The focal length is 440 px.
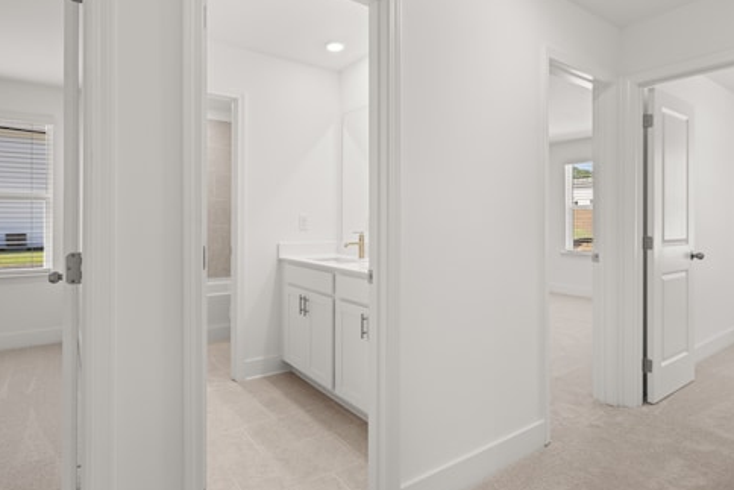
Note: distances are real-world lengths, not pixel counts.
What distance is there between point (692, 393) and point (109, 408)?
12.2 feet

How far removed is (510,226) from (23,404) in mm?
2450

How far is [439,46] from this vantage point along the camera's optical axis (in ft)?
6.43

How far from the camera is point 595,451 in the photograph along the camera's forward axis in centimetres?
252

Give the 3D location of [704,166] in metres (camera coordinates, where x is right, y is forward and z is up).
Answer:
(2.98, 4.24, 0.72)

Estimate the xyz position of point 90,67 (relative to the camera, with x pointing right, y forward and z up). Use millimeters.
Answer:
(-776, 1144, 497)

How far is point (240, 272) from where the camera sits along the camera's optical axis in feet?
10.8

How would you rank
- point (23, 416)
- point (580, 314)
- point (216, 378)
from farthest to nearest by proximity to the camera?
point (580, 314) > point (216, 378) > point (23, 416)

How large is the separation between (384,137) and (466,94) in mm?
542

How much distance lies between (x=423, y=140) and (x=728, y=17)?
7.01 feet

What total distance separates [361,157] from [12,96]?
2352 mm

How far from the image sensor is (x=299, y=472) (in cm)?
215

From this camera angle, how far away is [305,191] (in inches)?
141

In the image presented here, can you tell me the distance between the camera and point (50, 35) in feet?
4.33

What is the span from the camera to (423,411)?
1971 mm

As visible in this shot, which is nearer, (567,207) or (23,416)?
(23,416)

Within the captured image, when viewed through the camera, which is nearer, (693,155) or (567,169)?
(693,155)

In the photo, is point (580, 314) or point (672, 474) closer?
point (672, 474)

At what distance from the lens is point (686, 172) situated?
351cm

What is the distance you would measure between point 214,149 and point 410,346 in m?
3.20

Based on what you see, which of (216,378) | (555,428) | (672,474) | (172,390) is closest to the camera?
(172,390)

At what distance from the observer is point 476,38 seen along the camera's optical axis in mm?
2115

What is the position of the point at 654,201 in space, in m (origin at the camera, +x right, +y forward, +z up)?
(1.85, 3.08, 0.30)
